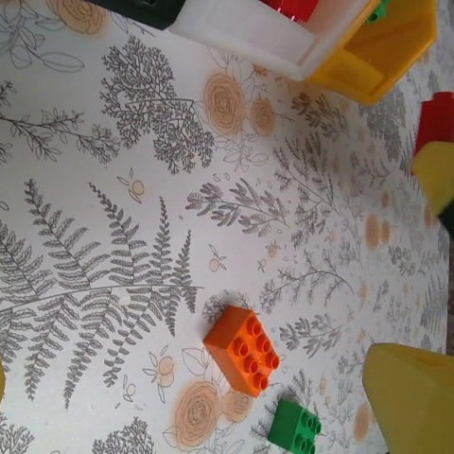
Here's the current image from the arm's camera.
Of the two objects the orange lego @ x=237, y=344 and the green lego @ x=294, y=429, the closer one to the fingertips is the orange lego.
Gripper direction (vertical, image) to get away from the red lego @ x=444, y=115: down.
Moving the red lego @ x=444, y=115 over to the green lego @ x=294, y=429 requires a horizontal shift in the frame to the left.
